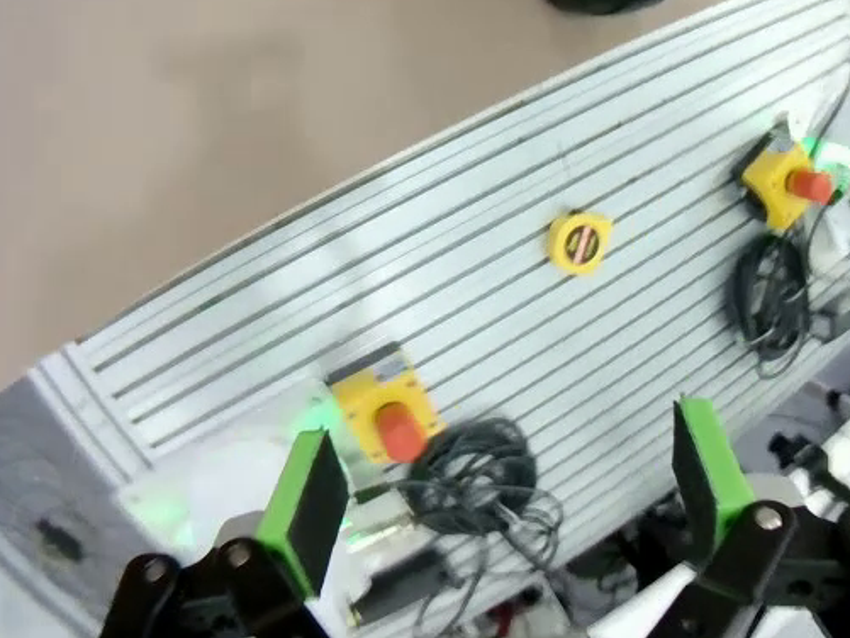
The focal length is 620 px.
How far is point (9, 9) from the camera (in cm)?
24.5
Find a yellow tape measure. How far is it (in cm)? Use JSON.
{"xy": [575, 236], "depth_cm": 58.3}
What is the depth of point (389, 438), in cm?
47.3
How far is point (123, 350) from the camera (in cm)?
45.7
